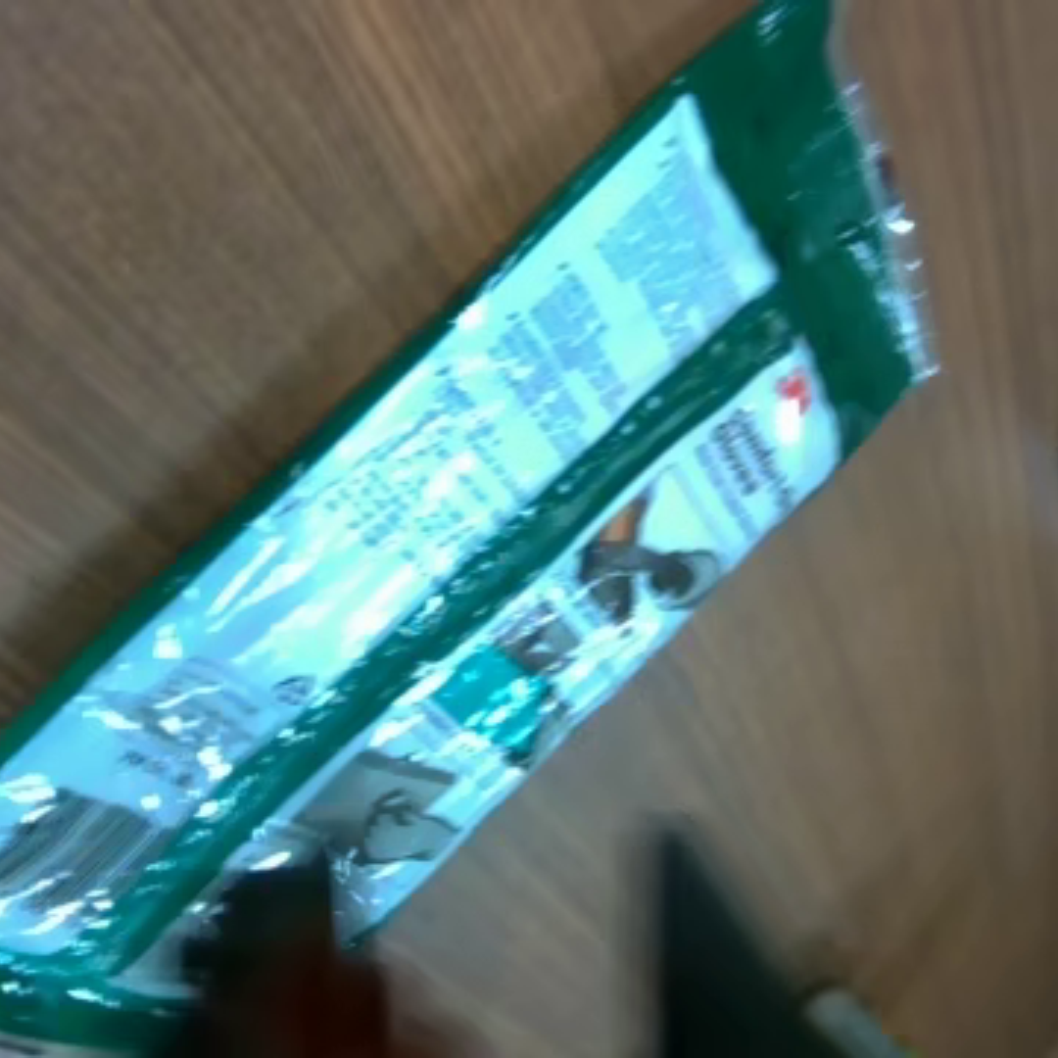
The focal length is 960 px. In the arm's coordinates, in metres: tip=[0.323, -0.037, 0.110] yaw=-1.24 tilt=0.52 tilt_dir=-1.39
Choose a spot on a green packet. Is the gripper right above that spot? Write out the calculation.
Green packet: pixel (333, 686)
Where the gripper would land: (198, 422)
Gap right in the picture ≈ 0.018 m
Gap up in the picture ≈ -0.065 m
Picture right, in the arm's axes = (cos(yaw), sin(yaw)) = (cos(-1.24), sin(-1.24)) = (0.325, -0.946)
Picture up, in the arm's axes = (-sin(yaw), cos(yaw)) = (0.946, 0.325)
Move = gap right × picture right + gap up × picture up = 0.018 × (0.325, -0.946) + (-0.065) × (0.946, 0.325) = (-0.056, -0.038) m
New position = tip + move = (0.323, -0.037) + (-0.056, -0.038) = (0.267, -0.075) m
Distance to move = √((-0.056)² + (-0.038)²) = 0.068 m
Lined up (within 0.02 m)? 0.068 ≥ 0.02, so no
